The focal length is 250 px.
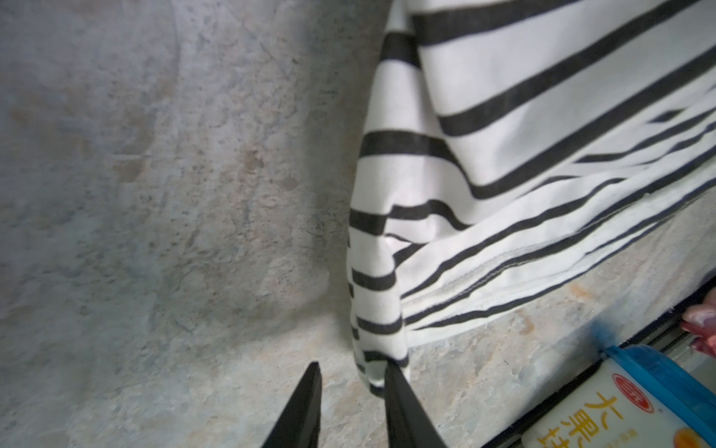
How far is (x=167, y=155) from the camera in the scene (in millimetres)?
78

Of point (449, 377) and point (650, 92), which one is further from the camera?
point (449, 377)

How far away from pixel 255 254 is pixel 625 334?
0.305m

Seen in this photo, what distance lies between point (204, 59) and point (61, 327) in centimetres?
9.7

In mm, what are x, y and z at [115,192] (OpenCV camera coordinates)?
(-73, -11, 77)

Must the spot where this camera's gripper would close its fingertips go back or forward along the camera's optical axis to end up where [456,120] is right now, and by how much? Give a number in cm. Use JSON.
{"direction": "back", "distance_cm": 3.7}

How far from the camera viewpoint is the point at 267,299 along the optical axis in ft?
0.343

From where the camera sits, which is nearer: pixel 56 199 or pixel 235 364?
pixel 56 199

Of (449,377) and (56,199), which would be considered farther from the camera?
(449,377)

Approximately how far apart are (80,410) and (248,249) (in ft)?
0.289

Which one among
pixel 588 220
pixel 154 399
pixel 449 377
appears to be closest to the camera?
pixel 154 399

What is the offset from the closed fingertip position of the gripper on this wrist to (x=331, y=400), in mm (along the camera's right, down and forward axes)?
(-11, 36, 42)

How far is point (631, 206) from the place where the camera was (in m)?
0.139

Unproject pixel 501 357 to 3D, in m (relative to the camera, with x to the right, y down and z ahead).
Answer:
(0.100, 0.081, 0.170)

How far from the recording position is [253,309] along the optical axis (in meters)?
0.104

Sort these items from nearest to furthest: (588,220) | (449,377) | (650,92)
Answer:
1. (650,92)
2. (588,220)
3. (449,377)

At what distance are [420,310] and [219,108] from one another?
0.112m

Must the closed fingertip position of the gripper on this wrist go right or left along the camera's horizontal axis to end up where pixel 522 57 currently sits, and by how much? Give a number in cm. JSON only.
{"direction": "right", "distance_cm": 3.8}

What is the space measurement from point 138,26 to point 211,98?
22 mm

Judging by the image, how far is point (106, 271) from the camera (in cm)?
8.4

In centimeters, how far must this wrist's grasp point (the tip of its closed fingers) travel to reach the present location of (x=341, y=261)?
4.1

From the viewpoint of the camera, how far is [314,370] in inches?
3.42

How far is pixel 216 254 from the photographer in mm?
92

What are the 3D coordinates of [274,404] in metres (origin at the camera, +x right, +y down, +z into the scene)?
(-0.039, 0.081, 0.125)

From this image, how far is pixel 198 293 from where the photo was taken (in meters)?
0.095

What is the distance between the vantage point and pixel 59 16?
0.062 meters

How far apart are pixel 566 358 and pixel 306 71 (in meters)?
0.260
